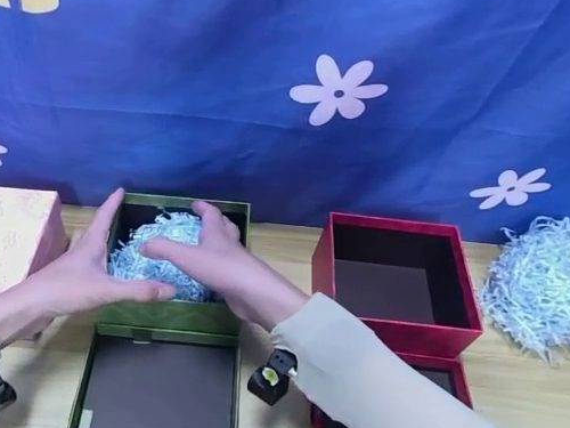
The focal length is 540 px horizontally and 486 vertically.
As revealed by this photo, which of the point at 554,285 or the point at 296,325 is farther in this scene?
the point at 554,285

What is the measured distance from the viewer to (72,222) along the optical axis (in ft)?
2.07

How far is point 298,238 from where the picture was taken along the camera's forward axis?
71.3cm

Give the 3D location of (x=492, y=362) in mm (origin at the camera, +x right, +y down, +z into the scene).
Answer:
(235, 187, 641)

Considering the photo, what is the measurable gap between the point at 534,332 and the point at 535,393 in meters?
0.07

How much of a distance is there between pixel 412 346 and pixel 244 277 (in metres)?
0.23

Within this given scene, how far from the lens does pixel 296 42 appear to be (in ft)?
1.57

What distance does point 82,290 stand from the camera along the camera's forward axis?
43.1cm

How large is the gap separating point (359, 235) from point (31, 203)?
0.43 m

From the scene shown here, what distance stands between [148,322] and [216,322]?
68 millimetres

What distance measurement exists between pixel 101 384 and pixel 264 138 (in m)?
0.32

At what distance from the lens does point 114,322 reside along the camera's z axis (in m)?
0.52

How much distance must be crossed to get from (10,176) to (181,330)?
0.939 ft

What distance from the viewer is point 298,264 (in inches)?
26.91

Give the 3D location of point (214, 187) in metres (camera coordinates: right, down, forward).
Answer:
(-0.083, -0.034, 0.624)

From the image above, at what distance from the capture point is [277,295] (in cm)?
42.2

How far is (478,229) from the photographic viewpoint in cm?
73.1

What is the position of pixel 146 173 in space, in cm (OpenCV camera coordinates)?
(-15.7, -5.2, 59.9)

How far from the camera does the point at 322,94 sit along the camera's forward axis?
0.51 metres
